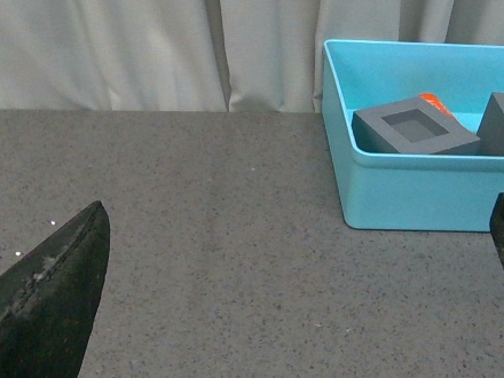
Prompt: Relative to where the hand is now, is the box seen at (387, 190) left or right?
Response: Right

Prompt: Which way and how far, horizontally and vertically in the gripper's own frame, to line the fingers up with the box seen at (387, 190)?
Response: Right: 114 millimetres and down: 189 millimetres

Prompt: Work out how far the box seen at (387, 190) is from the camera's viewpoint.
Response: 415 millimetres

